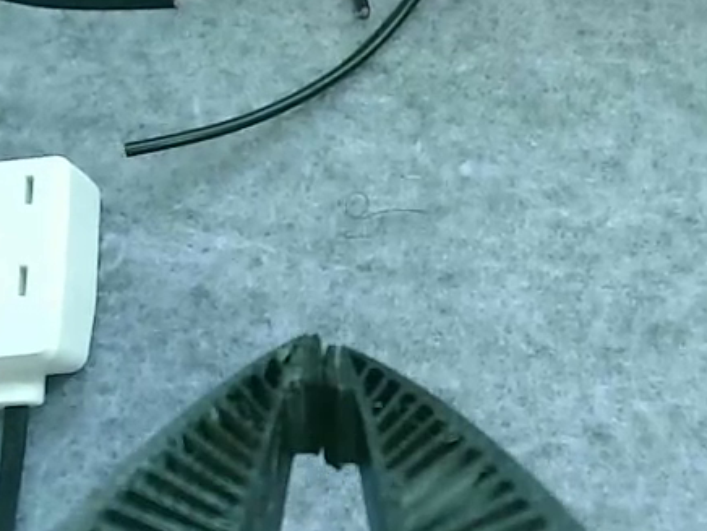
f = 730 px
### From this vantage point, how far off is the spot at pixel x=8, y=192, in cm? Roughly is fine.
about 17 cm

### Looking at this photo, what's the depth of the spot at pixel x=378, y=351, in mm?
about 175 mm

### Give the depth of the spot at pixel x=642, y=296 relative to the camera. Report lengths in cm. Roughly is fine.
about 18 cm

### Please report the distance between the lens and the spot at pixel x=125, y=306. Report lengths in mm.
about 182 mm

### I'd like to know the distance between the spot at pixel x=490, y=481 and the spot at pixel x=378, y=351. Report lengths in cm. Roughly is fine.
about 8 cm

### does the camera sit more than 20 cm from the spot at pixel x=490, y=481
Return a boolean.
false

